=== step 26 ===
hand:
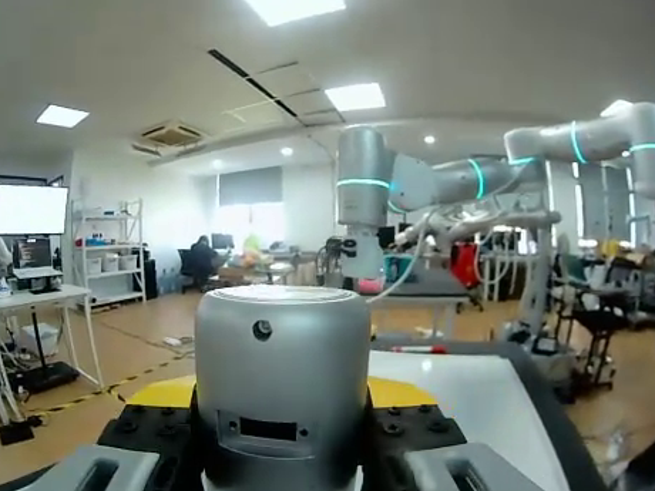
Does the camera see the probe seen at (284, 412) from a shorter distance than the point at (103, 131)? Yes.
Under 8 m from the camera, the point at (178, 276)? Yes.
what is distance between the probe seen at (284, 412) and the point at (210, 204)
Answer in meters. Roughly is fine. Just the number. 6.1
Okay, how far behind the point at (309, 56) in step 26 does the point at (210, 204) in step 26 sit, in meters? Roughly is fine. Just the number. 3.3
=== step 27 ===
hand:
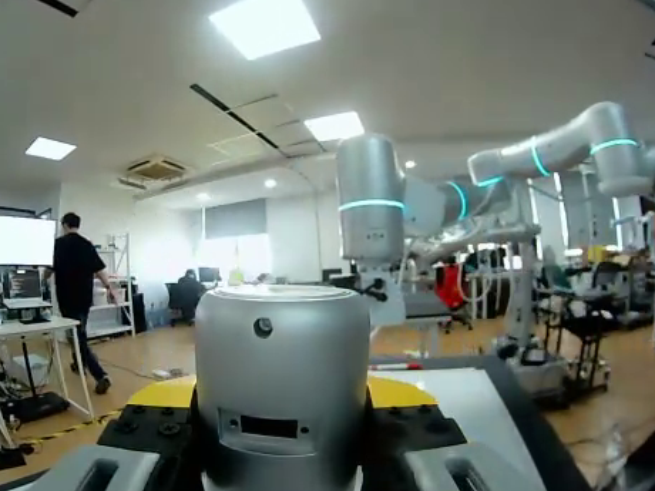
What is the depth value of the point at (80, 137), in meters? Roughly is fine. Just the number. 2.4
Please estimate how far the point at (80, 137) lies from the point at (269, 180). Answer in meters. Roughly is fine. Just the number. 3.0
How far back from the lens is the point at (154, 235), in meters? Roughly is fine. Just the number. 5.0
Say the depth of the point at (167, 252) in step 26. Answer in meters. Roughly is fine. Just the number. 5.0
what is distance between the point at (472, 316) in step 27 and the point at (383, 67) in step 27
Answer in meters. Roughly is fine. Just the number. 3.8
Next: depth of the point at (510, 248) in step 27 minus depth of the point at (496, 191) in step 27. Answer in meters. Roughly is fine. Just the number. 1.4
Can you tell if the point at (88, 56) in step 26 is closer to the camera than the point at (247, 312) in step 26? No.
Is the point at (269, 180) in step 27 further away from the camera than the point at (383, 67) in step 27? Yes.
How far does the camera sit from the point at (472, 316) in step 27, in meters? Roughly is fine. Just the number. 4.3
